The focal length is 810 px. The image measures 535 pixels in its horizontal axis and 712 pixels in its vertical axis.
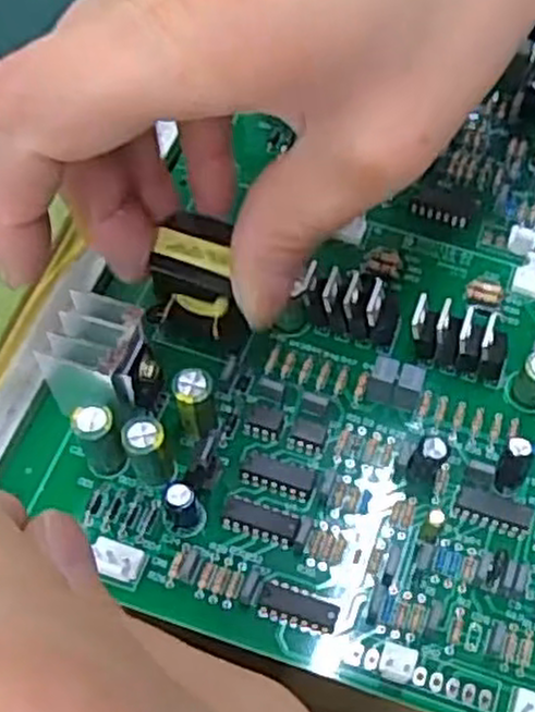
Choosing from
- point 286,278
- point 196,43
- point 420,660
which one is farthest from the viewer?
point 286,278

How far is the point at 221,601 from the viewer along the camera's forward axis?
18.6cm

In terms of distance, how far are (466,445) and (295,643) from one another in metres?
0.07

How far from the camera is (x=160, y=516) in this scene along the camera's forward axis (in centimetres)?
19.8

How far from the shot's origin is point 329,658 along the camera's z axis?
179mm

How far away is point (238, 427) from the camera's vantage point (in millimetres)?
210

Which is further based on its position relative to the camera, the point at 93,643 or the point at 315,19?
the point at 315,19

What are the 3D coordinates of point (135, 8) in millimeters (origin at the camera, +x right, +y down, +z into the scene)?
(-22, -58, 149)

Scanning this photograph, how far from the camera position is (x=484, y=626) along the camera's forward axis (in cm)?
18.2

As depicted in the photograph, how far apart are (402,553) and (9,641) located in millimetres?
133

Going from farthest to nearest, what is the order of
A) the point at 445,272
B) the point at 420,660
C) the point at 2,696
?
1. the point at 445,272
2. the point at 420,660
3. the point at 2,696

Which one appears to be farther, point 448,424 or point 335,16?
point 448,424

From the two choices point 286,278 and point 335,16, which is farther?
point 286,278

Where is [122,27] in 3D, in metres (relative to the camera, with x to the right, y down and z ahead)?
(-0.024, -0.055, 0.149)

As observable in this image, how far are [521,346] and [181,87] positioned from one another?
0.12 m

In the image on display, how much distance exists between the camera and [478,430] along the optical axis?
0.21 m

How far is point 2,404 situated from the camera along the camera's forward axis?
207 millimetres

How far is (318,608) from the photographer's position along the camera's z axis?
18.3 cm

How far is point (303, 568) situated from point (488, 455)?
0.06m

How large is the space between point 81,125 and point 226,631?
0.11m

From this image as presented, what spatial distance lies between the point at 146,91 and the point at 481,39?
64mm

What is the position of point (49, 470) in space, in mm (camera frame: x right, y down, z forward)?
(-55, 30, 204)

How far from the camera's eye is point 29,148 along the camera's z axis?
0.505 feet
